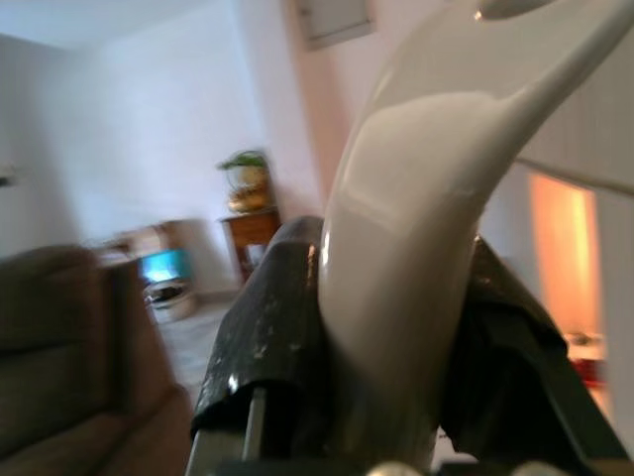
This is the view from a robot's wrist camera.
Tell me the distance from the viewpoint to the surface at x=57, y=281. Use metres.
~0.894m
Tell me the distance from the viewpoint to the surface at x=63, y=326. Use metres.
~0.891m
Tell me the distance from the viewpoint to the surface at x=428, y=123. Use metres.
~0.077m
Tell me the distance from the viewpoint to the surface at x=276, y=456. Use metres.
~0.075m
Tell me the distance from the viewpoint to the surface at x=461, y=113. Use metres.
~0.074m
